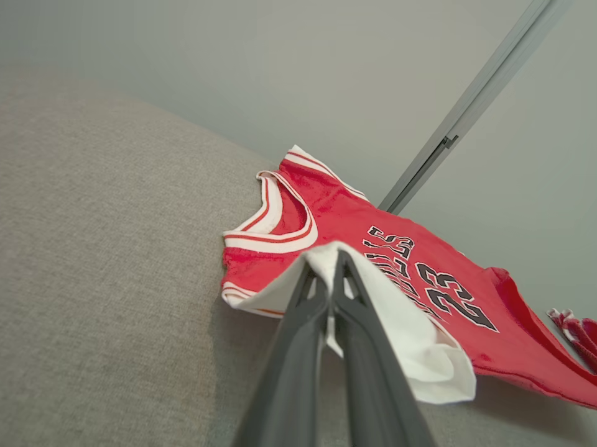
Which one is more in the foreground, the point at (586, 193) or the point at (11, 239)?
the point at (11, 239)
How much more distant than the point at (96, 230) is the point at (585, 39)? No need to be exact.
around 30 centimetres
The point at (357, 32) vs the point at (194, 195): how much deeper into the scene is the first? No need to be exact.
around 26 centimetres
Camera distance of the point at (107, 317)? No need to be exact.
around 17 centimetres
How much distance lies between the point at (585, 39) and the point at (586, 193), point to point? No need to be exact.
around 39 centimetres
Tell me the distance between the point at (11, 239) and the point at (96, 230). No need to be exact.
around 4 centimetres
